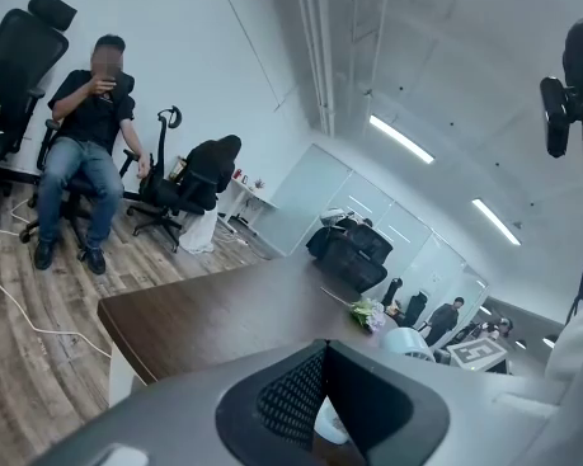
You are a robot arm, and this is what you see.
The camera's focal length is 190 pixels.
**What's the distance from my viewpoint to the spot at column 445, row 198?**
3.42 m.

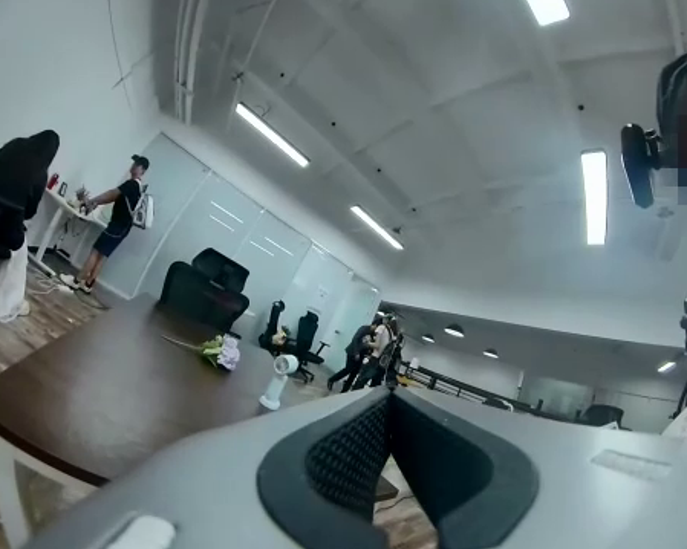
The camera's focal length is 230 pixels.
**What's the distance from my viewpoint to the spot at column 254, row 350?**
1.33 m.

